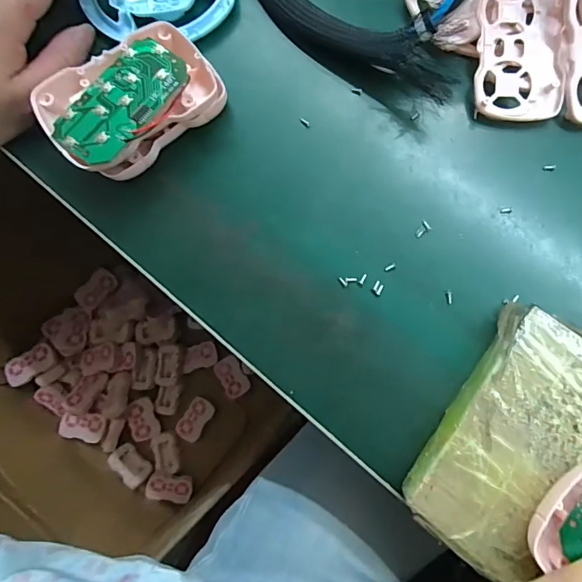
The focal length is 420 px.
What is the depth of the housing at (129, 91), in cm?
24.2
